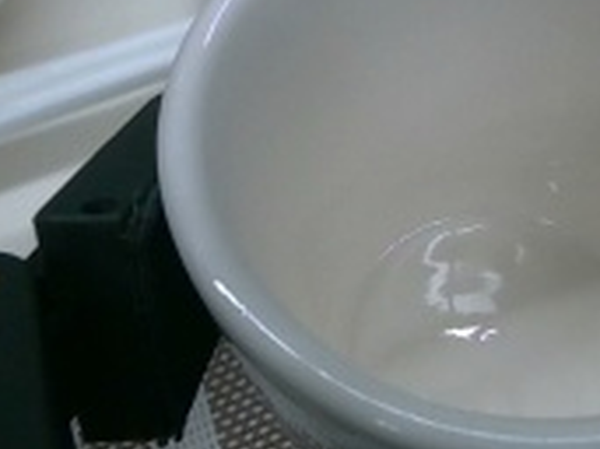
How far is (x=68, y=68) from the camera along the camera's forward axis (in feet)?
0.455

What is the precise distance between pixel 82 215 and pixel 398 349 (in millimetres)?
61

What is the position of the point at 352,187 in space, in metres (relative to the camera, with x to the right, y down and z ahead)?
(0.008, -0.005, 0.112)

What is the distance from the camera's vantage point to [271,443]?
14.0 centimetres

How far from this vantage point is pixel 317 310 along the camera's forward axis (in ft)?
0.372

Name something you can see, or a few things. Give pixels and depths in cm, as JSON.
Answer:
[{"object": "small white cup", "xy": [531, 208], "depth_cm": 12.4}]

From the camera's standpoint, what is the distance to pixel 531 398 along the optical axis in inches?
4.45

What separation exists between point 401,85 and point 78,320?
0.050 meters

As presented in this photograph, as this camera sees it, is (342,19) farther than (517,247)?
No

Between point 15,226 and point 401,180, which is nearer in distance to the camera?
point 401,180

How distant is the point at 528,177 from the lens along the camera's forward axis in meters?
0.118

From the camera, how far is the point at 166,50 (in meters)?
0.138

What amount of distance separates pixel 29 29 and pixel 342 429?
0.158m

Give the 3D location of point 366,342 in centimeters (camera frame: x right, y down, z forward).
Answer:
(1.1, 1.9, 12.3)

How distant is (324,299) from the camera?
0.387 ft

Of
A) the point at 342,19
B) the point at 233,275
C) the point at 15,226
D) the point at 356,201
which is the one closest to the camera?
the point at 233,275

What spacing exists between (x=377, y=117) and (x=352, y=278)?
30 mm

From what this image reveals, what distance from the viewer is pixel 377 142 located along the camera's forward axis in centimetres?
10.9
